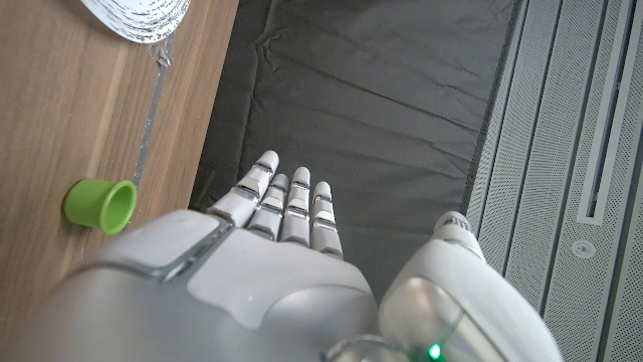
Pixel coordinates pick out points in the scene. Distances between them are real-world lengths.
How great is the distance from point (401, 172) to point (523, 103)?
47.51 inches

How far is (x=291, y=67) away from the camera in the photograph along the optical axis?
23.19 inches

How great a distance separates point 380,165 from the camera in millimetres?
683

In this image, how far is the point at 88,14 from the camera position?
176 mm

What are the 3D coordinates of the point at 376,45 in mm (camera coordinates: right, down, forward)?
(147, -383, 647)

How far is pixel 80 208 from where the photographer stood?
0.640 feet

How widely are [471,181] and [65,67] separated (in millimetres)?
942

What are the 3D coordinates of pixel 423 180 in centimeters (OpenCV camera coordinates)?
(32.1, -2.5, 73.1)

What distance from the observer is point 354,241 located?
683mm

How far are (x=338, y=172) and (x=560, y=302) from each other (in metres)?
1.193

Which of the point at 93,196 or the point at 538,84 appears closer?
the point at 93,196

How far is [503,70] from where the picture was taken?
774mm

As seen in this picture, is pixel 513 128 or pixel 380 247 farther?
pixel 513 128

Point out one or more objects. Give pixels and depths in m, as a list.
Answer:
- green bottle cap (101,204): 0.196 m

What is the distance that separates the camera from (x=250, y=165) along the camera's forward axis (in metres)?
0.582

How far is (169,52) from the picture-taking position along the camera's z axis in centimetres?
29.8

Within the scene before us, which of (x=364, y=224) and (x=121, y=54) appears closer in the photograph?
(x=121, y=54)

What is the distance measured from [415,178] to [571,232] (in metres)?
0.909
